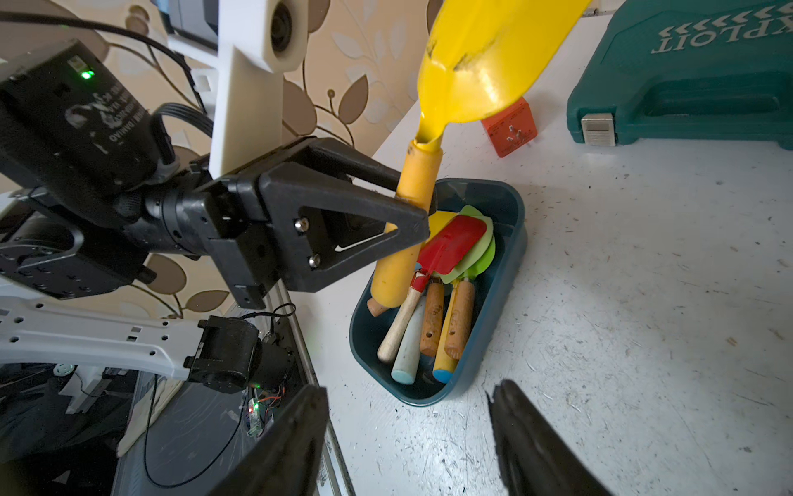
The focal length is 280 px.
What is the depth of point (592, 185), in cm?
31.8
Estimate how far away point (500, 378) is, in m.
0.285
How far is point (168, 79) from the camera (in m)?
0.468
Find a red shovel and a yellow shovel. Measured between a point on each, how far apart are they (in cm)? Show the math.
Red shovel: at (442, 253), depth ≈ 33.7 cm
Yellow shovel: at (494, 42), depth ≈ 9.6 cm
Difference in the image plane ≈ 7.9 cm
Depth difference = 33.7 − 9.6 = 24.1 cm
Distance = √(difference in the image plane² + depth difference²) = √(7.9² + 24.1²) = 25.4 cm
